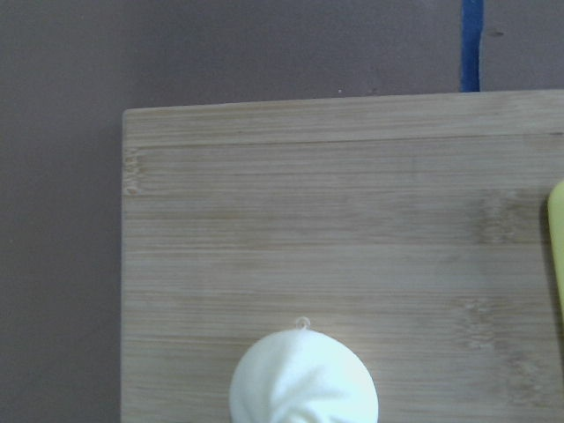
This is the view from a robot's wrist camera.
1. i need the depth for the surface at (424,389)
Around 17.3 centimeters
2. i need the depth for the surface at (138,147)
Around 19.4 centimeters
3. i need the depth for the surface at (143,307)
Around 19.1 centimeters
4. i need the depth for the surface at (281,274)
Around 18.3 centimeters
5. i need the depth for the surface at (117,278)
Around 20.7 centimeters
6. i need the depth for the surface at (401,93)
Around 19.3 centimeters
